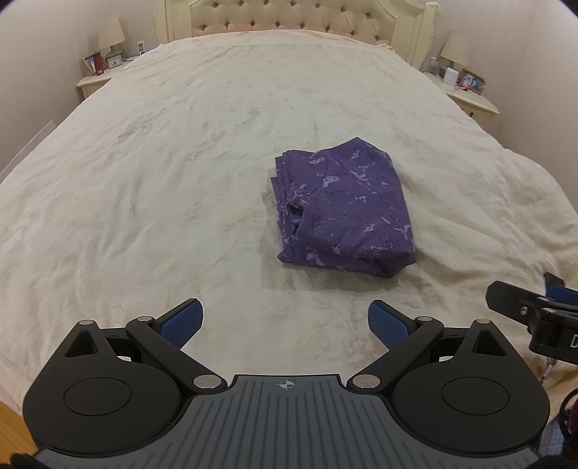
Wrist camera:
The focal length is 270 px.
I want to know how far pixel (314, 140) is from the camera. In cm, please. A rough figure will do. 56
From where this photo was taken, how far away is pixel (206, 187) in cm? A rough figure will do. 45
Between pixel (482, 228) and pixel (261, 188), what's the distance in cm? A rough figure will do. 40
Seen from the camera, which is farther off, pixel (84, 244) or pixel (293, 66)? pixel (293, 66)
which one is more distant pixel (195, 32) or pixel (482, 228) pixel (195, 32)
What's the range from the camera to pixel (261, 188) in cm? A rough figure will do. 45
